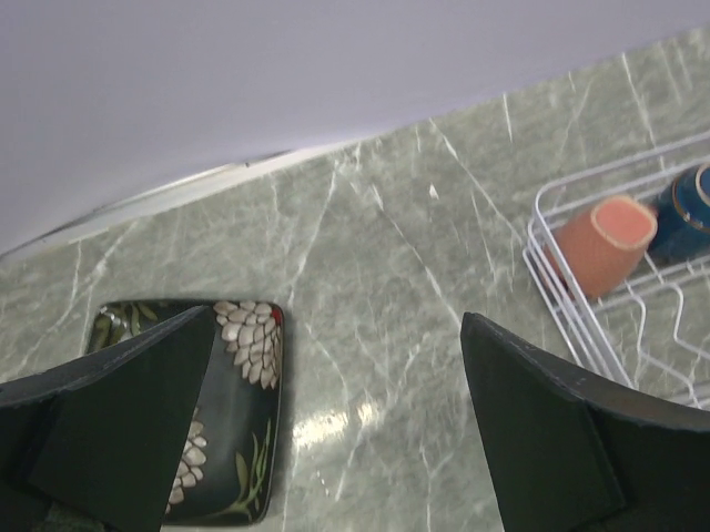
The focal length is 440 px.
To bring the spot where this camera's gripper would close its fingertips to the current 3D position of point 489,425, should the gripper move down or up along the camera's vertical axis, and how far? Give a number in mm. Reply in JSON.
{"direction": "down", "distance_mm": 25}

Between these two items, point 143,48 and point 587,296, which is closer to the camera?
point 143,48

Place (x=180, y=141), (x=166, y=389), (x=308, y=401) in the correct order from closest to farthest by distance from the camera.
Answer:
(x=166, y=389)
(x=308, y=401)
(x=180, y=141)

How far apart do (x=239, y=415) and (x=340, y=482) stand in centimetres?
10.8

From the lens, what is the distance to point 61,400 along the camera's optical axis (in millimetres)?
74

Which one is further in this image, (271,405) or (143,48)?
(271,405)

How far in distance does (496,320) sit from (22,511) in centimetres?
39.4

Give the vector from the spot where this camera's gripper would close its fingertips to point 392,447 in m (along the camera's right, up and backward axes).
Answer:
(0.040, -0.141, -0.235)

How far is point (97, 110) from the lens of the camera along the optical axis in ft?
1.21

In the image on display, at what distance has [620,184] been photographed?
45.0 centimetres

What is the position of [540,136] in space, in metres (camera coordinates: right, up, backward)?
(0.207, 0.146, -0.477)

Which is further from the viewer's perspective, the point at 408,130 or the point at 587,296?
the point at 408,130

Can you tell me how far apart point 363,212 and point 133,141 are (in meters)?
0.24

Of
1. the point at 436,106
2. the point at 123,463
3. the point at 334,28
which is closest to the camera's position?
the point at 123,463

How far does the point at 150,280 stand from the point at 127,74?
20.6cm

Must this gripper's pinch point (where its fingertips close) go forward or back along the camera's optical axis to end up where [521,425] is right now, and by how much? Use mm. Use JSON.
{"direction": "back", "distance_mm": 53}

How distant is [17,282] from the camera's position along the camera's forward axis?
473 mm

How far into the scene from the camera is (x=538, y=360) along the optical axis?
0.325 feet

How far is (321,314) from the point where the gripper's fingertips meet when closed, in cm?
28.4

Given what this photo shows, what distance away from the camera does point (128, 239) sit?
18.81 inches

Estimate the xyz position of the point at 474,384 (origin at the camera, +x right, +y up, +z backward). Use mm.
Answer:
(38, -36, -136)

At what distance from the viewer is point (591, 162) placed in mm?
461

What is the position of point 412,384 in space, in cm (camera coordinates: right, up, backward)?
(5.4, -10.7, -40.1)

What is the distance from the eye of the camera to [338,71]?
0.41 meters

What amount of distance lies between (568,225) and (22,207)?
52.9 centimetres

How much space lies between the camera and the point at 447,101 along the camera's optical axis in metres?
0.49

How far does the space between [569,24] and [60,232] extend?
59.8cm
